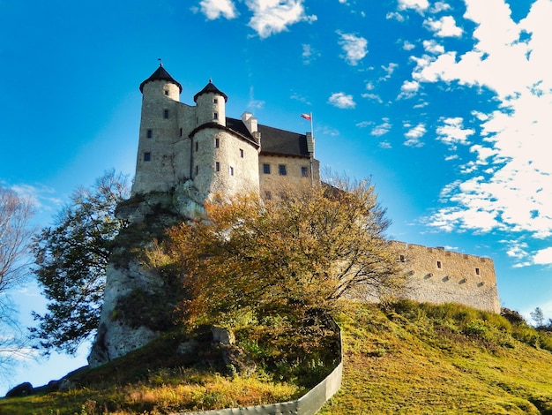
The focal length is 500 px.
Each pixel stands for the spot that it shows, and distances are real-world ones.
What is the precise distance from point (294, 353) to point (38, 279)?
27461 millimetres

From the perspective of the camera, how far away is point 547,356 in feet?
110

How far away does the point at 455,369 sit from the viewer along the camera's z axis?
2470cm

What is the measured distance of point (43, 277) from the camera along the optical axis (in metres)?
40.0

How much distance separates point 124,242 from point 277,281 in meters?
21.1

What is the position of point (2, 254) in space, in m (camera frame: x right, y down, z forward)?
(-12.82, 2.21, 23.52)

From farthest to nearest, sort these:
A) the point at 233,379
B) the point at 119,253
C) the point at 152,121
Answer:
the point at 152,121 → the point at 119,253 → the point at 233,379

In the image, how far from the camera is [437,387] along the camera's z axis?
66.4ft

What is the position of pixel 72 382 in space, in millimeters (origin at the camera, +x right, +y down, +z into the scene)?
(-10061, 8664, 24859)

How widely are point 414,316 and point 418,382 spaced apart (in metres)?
14.2

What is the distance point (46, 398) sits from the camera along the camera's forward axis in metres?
21.7

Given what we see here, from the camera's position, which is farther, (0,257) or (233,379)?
(0,257)

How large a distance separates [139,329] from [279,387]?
61.7 feet

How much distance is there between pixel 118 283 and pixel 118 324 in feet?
11.7

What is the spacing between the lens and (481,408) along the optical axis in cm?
1767

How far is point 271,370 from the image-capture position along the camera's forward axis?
20.5 metres

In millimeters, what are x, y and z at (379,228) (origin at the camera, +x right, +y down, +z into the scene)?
(5689, 1138, 27578)

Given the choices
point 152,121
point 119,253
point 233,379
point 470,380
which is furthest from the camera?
point 152,121

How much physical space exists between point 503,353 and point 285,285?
57.3 feet

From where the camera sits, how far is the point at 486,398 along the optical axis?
19.2 m

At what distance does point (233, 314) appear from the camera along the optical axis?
23.5 meters

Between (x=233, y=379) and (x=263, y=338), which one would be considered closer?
(x=233, y=379)
